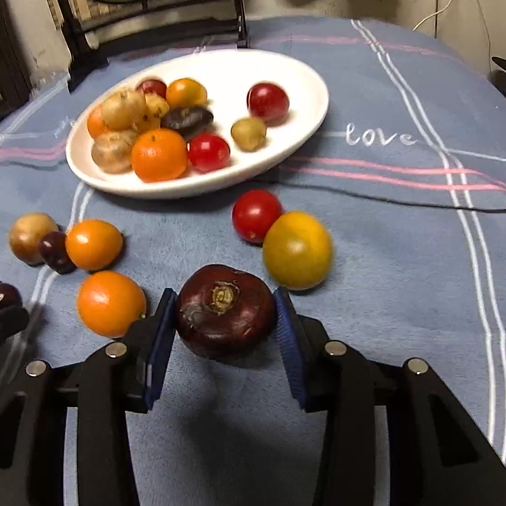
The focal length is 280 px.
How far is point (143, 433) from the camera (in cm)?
11.0
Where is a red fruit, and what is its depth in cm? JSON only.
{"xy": [257, 208], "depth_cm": 16.2}
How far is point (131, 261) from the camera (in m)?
0.181
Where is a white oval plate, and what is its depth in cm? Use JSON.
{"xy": [226, 73], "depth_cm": 31.4}
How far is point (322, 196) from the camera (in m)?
0.188
